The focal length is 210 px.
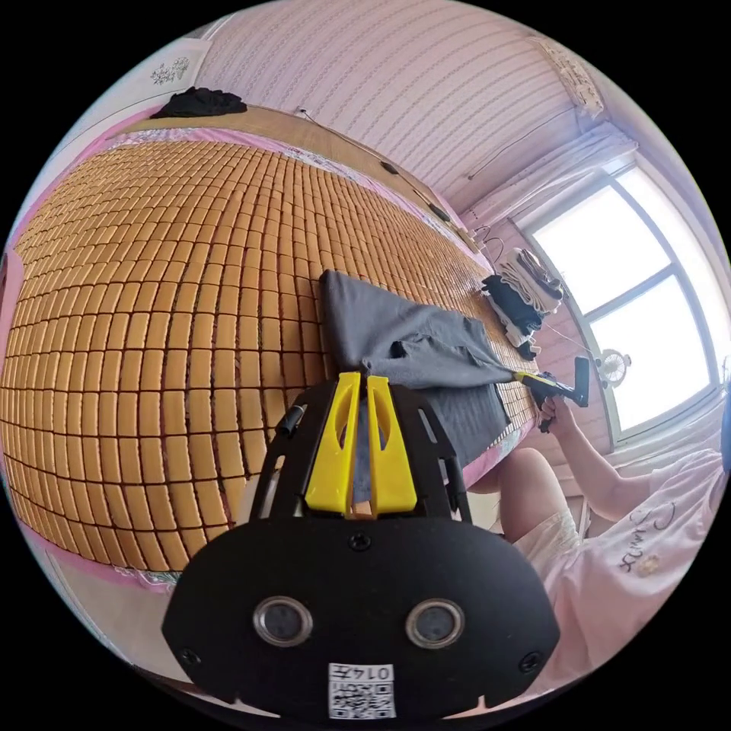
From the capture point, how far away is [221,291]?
0.22 metres

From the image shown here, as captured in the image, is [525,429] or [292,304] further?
[525,429]

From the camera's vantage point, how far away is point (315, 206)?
0.40 metres

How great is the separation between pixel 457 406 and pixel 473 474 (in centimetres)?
16.7

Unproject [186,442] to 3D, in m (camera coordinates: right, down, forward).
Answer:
(-0.172, 0.066, 0.153)

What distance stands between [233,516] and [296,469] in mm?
168

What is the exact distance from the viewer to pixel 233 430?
0.18m

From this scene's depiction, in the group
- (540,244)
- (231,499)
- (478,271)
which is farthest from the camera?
(540,244)

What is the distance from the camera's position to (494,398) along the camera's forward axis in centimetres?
53.0

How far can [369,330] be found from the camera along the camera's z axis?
12.53 inches

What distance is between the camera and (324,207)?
0.42 m

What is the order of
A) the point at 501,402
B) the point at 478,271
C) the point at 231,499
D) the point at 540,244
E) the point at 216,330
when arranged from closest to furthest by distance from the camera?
the point at 231,499 → the point at 216,330 → the point at 501,402 → the point at 478,271 → the point at 540,244

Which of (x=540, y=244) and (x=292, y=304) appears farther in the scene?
(x=540, y=244)

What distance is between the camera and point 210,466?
0.16 meters

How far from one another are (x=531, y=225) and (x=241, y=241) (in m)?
2.80

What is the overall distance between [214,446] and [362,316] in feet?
0.85

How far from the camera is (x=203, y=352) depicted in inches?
7.42

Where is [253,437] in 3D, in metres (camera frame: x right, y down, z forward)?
(-0.117, 0.066, 0.195)

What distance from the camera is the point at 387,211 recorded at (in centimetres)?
62.8

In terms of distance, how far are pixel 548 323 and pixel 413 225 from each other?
1.78m

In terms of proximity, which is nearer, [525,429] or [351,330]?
[351,330]

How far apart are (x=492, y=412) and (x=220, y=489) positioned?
575 millimetres

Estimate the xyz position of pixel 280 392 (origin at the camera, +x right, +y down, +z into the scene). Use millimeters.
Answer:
(-99, 22, 231)
